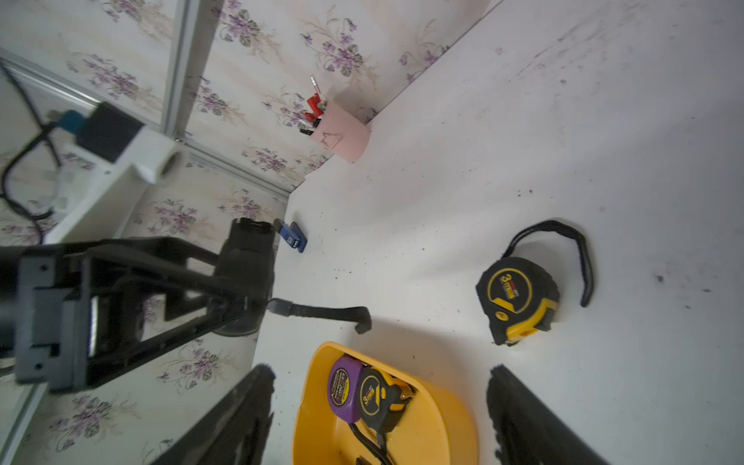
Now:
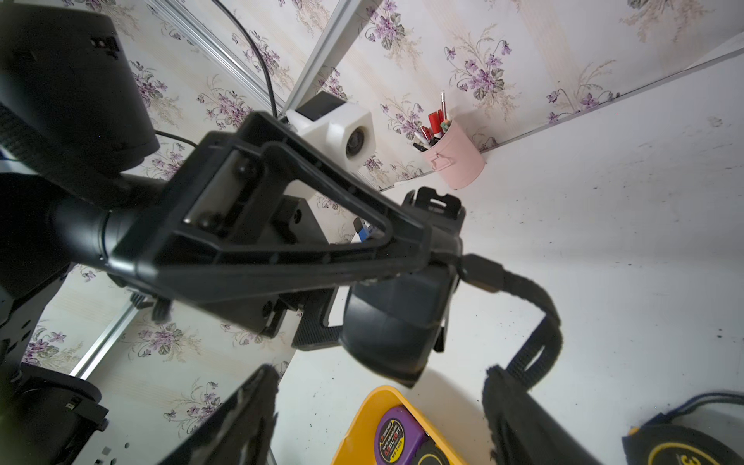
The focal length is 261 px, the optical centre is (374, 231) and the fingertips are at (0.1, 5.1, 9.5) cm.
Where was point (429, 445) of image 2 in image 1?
[366, 371]
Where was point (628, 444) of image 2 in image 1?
[478, 288]
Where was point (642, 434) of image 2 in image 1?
[484, 276]
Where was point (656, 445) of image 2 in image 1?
[490, 278]
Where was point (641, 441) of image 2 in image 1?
[483, 280]
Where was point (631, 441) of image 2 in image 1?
[479, 285]
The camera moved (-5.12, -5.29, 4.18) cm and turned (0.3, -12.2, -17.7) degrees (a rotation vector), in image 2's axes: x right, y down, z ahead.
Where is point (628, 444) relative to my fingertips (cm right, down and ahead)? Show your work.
In image 1: (478, 288)
Lens distortion: small, but non-square pixels can throw off triangulation
Depth by eye ≈ 18.7 cm
Right of the camera ≈ 18.2 cm
Down from the camera ≈ 14.3 cm
Offset = (right, down, depth) − fingertips = (18.2, 14.3, 18.7) − (0.1, 5.1, 9.5) = (18.1, 9.2, 9.2) cm
Between the fingers? no
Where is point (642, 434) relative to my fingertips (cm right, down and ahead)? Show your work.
In image 1: (484, 276)
Lens distortion: small
Corrected for the turn = (484, 276) rotated by (-0.3, 12.2, 17.7) degrees = (534, 327)
Shift in x = 534 − 642 = -108 px
Pixels from centre = 534 − 374 = 160 px
Depth = (focal length × move right − pixels from centre × move ahead) ÷ shift = (261 × (-5.12) − 160 × 4.18) ÷ (-108) = (-1336.32 − 668.8) ÷ (-108) = -2005.12 ÷ (-108) = 18.6 cm
Right of the camera ≈ 19.1 cm
Down from the camera ≈ 13.6 cm
Offset = (right, down, depth) − fingertips = (19.1, 13.6, 18.6) − (0.1, 5.1, 9.5) = (19.0, 8.5, 9.1) cm
Between the fingers? no
